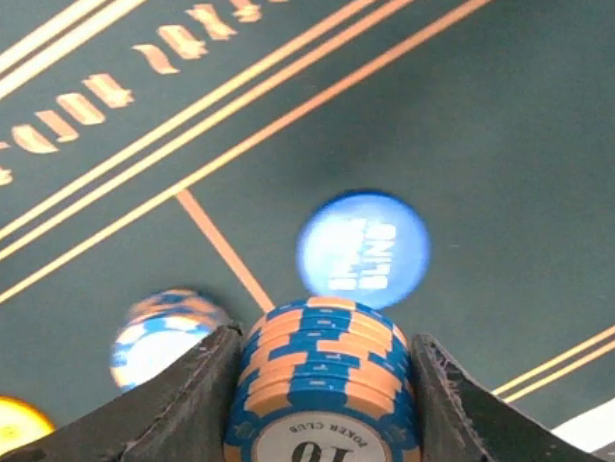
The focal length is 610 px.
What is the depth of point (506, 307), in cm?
25.4
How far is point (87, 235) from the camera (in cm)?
22.1
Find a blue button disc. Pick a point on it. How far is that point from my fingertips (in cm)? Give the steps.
Where the fingertips would meet: at (326, 344), depth ≈ 14.9 cm
Blue button disc: at (365, 238), depth ≈ 22.8 cm
Forward = object depth − fingertip depth = 22.8 − 14.9 = 7.9 cm
Right of the fingertips ≈ 1.2 cm
Down from the fingertips ≈ -3.1 cm
Distance = √(forward² + right² + down²) = √(7.9² + 1.2² + (-3.1)²) = 8.6 cm
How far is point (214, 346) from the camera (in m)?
0.127
